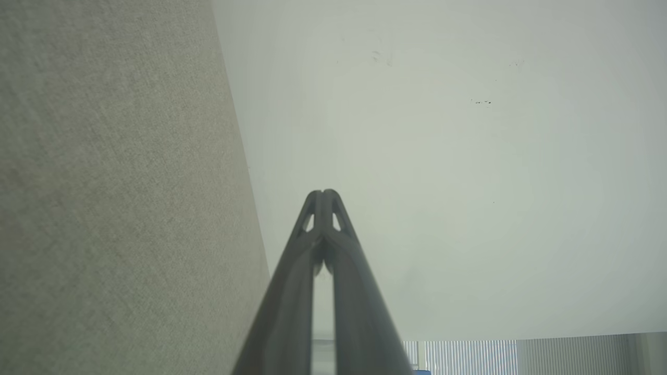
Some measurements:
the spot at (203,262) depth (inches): 10.5
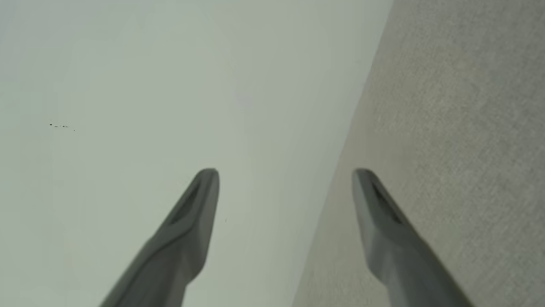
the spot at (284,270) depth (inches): 35.0
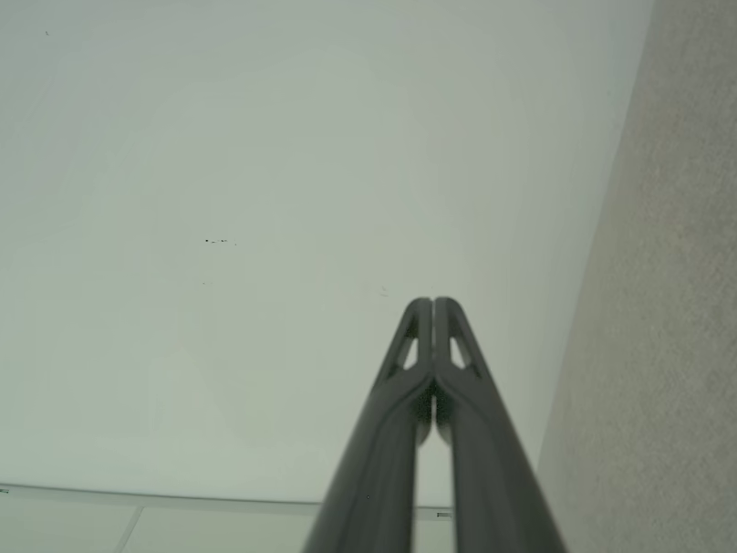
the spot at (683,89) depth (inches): 8.3
